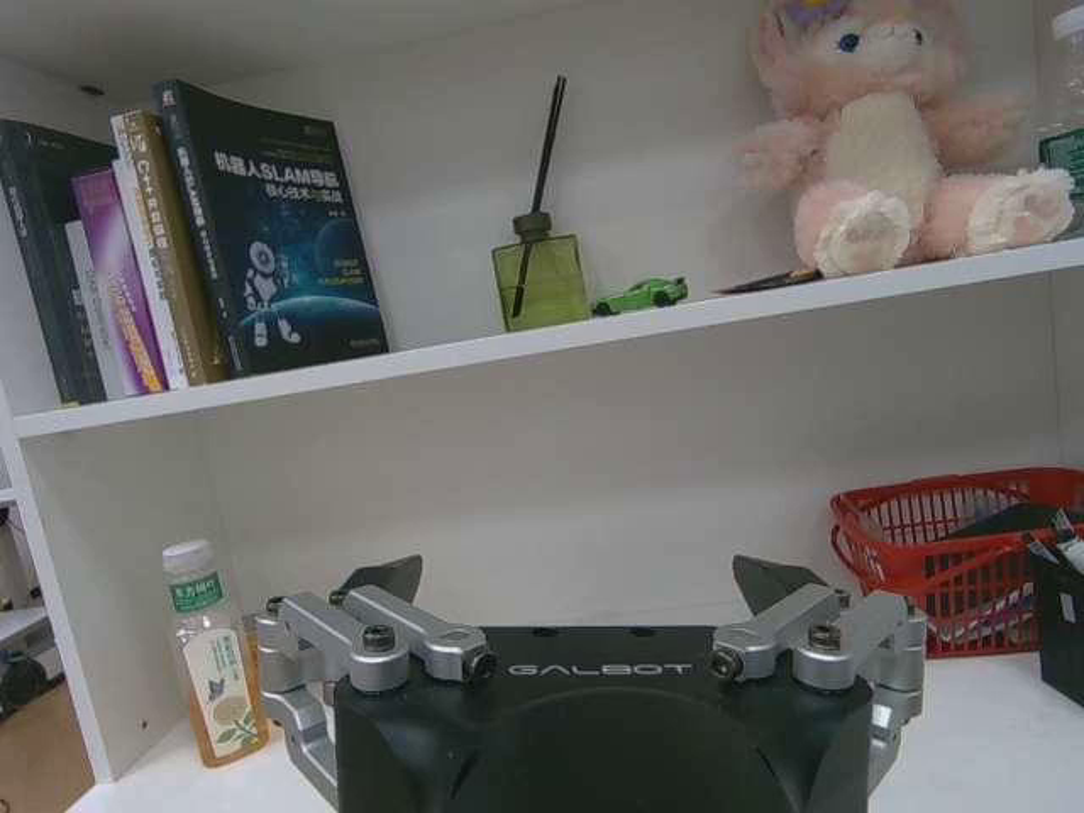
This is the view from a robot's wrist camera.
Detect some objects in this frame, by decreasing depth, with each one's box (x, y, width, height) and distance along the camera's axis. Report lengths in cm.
green glass diffuser bottle: [493, 212, 98, 120], 70.0 cm
dark blue book: [154, 81, 234, 295], 63.7 cm
dark blue book: [0, 120, 115, 285], 60.3 cm
clear plastic bottle: [163, 540, 105, 227], 60.0 cm
purple book: [73, 169, 95, 226], 59.5 cm
pink plush toy: [742, 0, 332, 278], 57.5 cm
brown book: [124, 110, 103, 276], 56.8 cm
red plastic basket: [832, 469, 252, 190], 56.7 cm
green toy car: [593, 278, 96, 39], 51.1 cm

